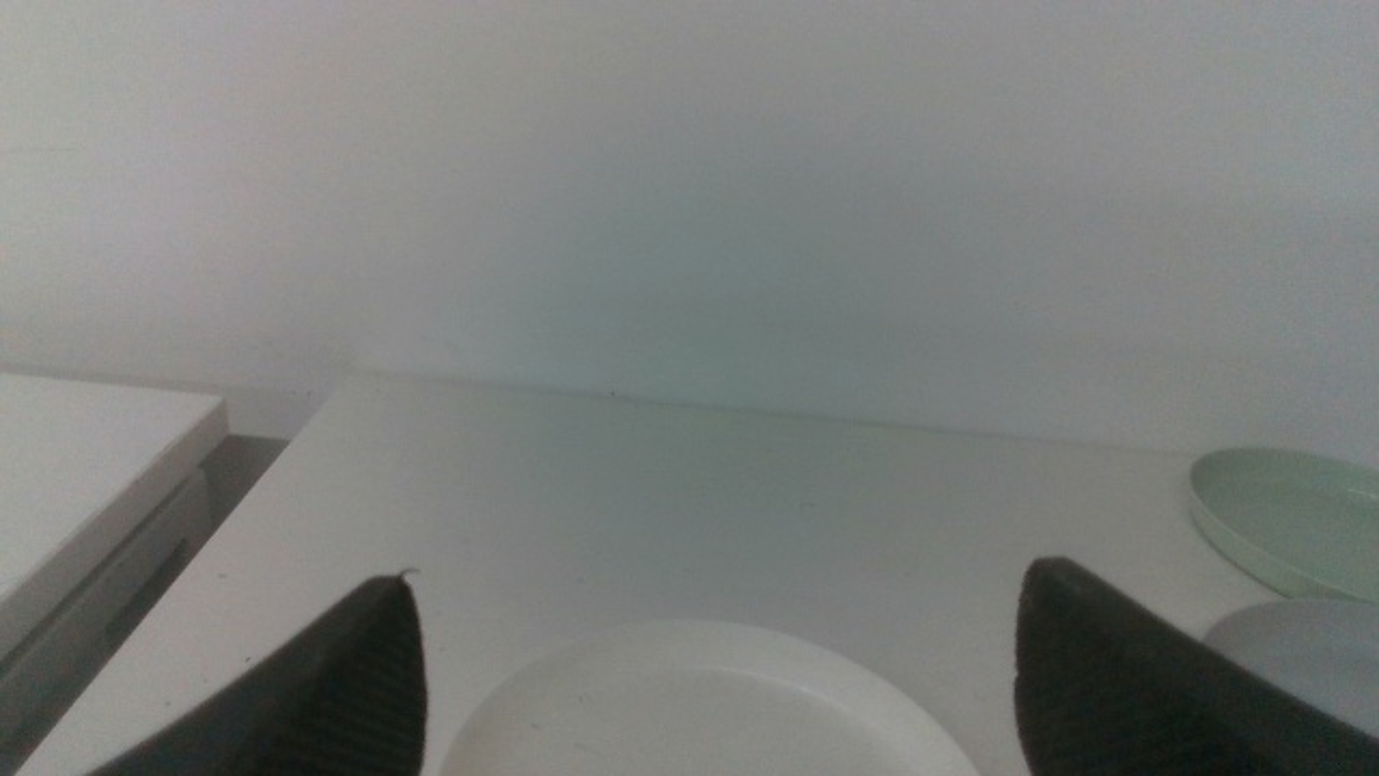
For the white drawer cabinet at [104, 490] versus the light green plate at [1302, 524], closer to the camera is the white drawer cabinet.
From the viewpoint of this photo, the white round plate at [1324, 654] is 0.47 metres away.
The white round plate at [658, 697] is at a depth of 0.40 metres.
